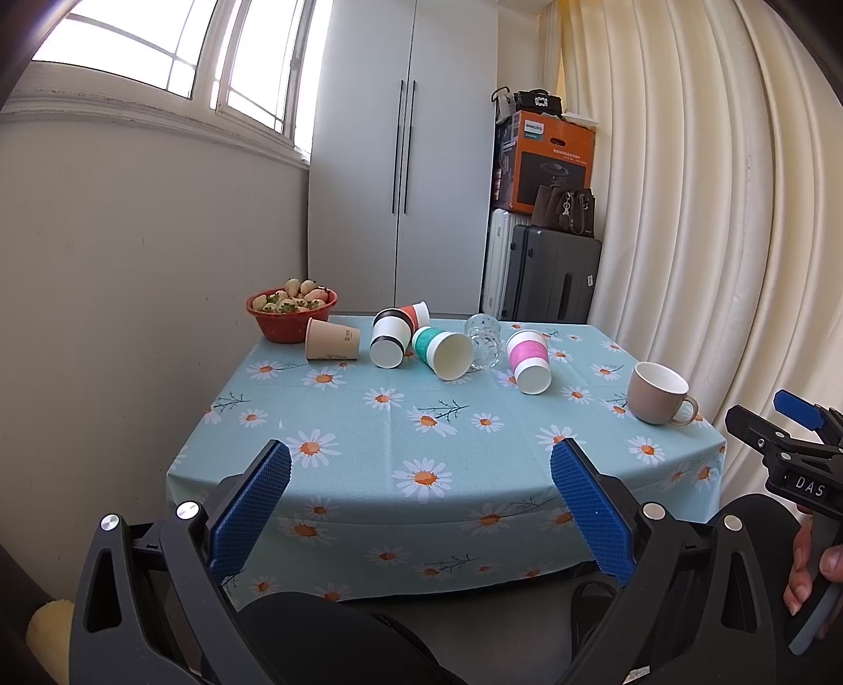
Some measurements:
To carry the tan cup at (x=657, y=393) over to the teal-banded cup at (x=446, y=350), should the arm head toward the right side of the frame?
no

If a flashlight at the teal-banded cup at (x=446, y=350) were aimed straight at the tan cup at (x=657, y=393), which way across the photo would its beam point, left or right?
right

